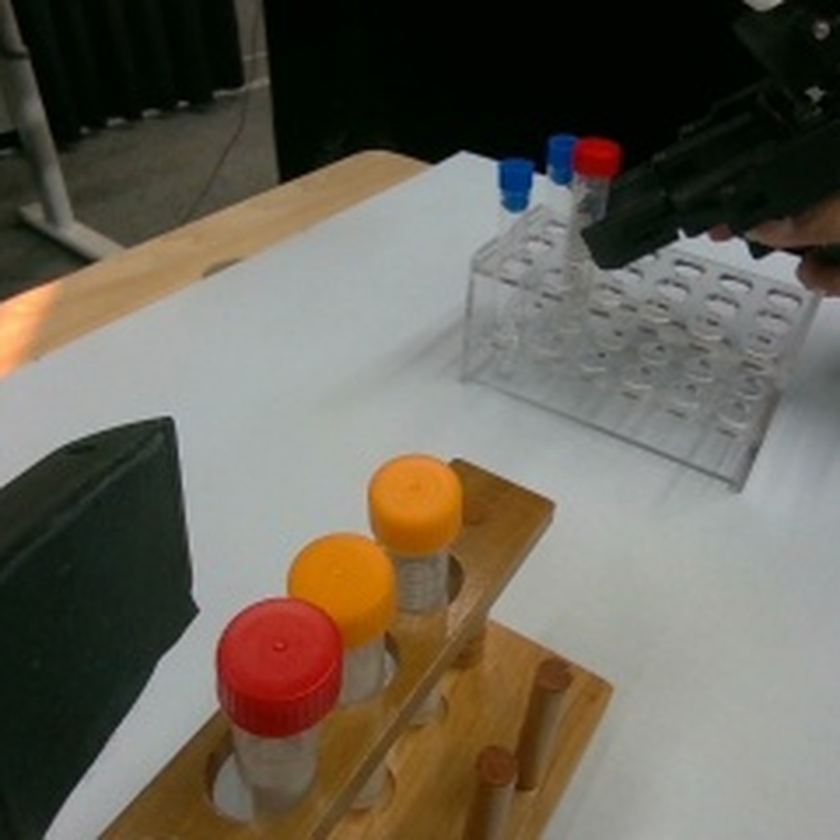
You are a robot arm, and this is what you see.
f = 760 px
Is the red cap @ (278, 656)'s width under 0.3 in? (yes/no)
No
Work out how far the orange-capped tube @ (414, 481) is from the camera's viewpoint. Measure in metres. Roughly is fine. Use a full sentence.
Relative to the camera, the orange-capped tube @ (414, 481) sits at a depth of 0.17 m.
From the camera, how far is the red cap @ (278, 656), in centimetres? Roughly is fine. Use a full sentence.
The depth of the red cap @ (278, 656) is 12 cm.
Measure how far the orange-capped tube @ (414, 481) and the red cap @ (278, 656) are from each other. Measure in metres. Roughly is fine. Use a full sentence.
The red cap @ (278, 656) lies at a distance from the orange-capped tube @ (414, 481) of about 0.05 m.
